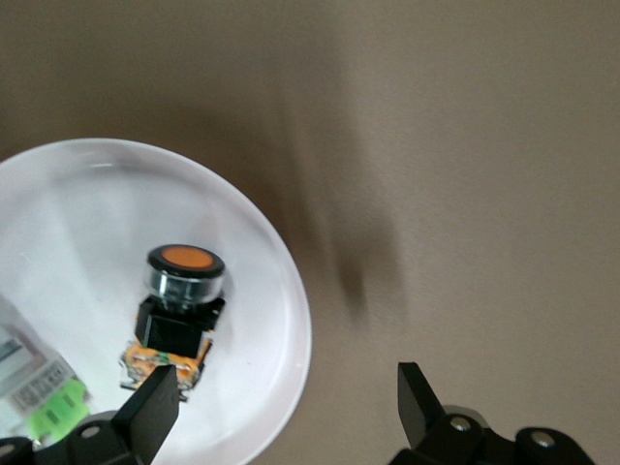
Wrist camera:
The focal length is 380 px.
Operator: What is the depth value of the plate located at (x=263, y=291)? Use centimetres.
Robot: 19.2
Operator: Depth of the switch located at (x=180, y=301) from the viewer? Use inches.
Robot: 6.4
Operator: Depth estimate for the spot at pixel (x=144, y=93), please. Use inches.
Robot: 6.8
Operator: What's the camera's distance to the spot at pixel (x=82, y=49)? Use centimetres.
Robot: 16.8
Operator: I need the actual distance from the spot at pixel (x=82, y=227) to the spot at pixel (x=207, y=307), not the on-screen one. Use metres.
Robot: 0.075
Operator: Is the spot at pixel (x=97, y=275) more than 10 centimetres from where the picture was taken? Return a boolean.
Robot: true
